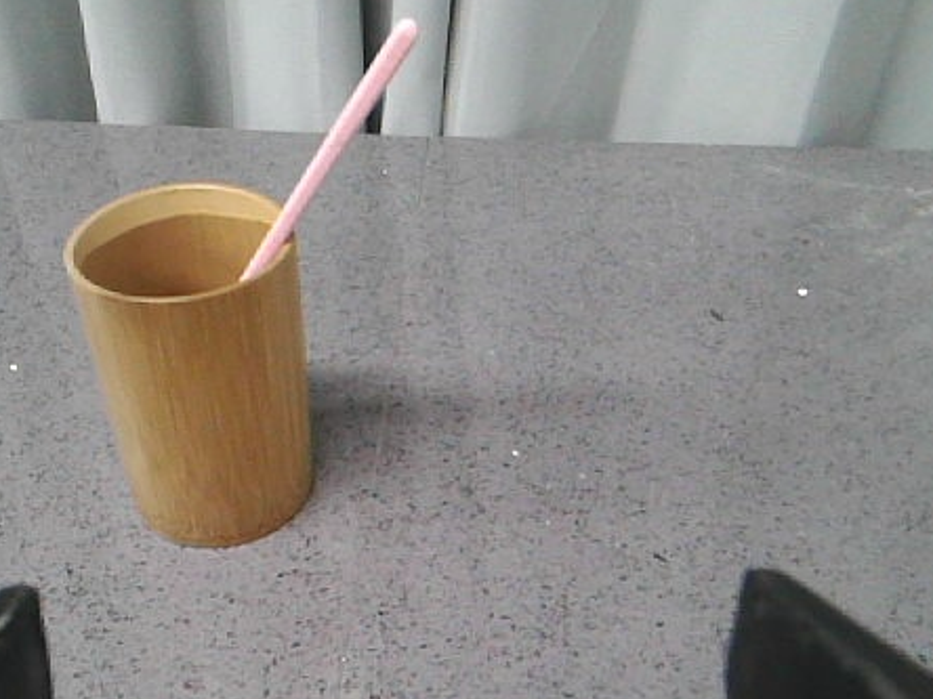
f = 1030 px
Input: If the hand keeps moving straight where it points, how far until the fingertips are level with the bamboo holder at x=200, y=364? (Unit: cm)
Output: I'd say 24.2 cm.
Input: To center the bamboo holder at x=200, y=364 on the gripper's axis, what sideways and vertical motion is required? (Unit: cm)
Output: The gripper should go 7.0 cm to the left and 5.3 cm down.
